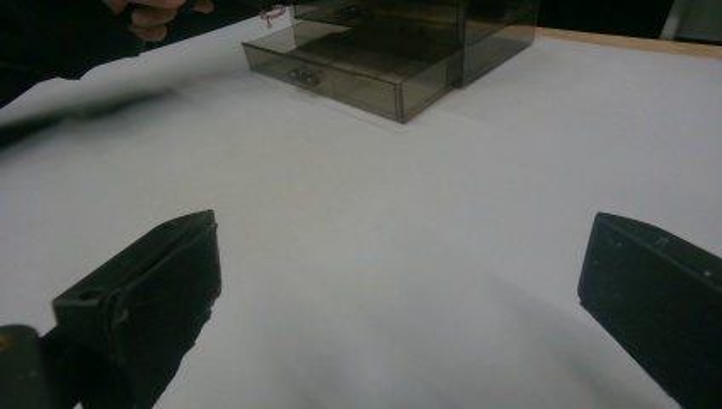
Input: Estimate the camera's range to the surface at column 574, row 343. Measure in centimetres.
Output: 13.9 cm.
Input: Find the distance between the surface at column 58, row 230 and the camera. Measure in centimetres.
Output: 23.1 cm.
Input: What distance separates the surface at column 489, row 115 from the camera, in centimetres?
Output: 27.8 cm.
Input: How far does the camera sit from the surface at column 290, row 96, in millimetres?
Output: 348 mm.
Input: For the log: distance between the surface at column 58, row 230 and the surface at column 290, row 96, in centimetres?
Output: 20.8 cm.
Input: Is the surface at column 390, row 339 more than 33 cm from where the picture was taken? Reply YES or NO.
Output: NO.
